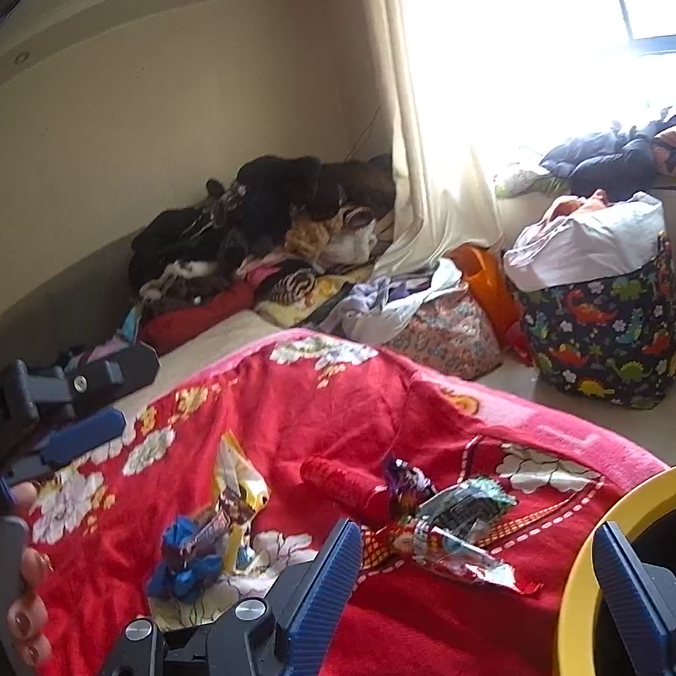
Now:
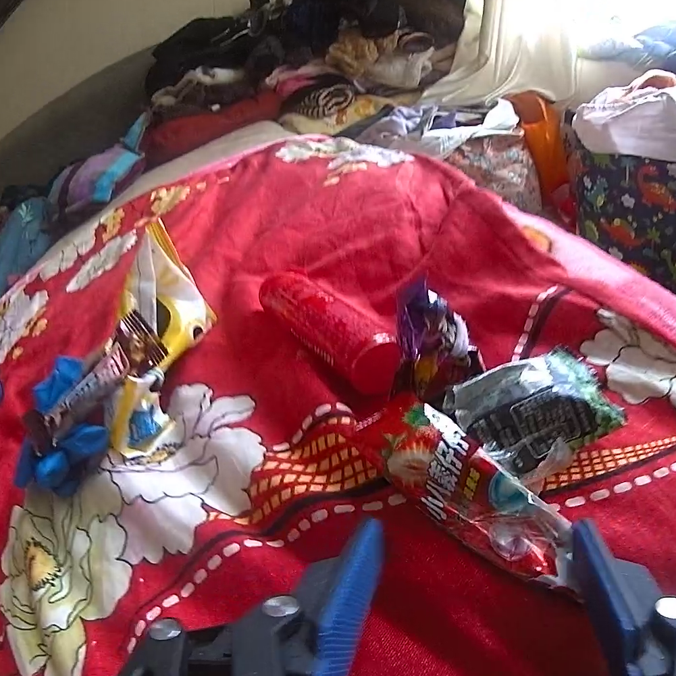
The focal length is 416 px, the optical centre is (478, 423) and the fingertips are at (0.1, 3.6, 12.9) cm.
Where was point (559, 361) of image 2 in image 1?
[476, 481]
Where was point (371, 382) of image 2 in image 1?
[379, 512]
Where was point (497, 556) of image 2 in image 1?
[453, 575]
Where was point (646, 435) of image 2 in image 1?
[536, 508]
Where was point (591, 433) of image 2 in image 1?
[498, 513]
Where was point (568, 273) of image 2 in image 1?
[487, 424]
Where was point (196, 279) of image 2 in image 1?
[255, 466]
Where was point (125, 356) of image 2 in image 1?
[226, 514]
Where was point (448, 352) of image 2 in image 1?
[415, 489]
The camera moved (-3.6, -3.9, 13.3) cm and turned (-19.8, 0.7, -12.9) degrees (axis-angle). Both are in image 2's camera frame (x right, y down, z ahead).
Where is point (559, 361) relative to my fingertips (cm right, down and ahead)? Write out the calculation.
Match in image 1: (476, 481)
Lens distortion: small
Corrected for the turn = (476, 481) rotated by (19.8, -0.7, 12.9) degrees = (474, 334)
Disparity in x = 474 - 559 = -85 px
Pixels from centre = 474 - 478 = -4 px
Depth = (focal length * move right - pixels from centre * move ahead) / disparity = (416 * (-3.6) - (-4) * 13.3) / (-85) = (-1497.6 - (-53.2)) / (-85) = -1444.4 / (-85) = 17.0 cm
Right of the camera = (x - centre x) * depth / focal length = (559 - 478) * 17.0 / 416 = 3.3 cm
Down from the camera = (y - centre y) * depth / focal length = (361 - 423) * 17.0 / 416 = -2.5 cm
Offset = (right, down, depth) - fingertips = (3.3, -2.5, 17.0) - (0.1, 3.6, 12.9) = (3.2, -6.1, 4.1) cm
Between the fingers? no
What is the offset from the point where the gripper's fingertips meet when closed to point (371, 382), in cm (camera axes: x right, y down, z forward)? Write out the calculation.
Match in image 1: (379, 512)
Lens distortion: too large to triangulate
Depth ~ 16.3 cm
Right of the camera = (x - centre x) * depth / focal length = (371 - 478) * 16.3 / 416 = -4.2 cm
Down from the camera = (y - centre y) * depth / focal length = (382 - 423) * 16.3 / 416 = -1.6 cm
Offset = (right, down, depth) - fingertips = (-4.2, -1.6, 16.3) - (0.1, 3.6, 12.9) = (-4.3, -5.2, 3.4) cm
Between the fingers? no
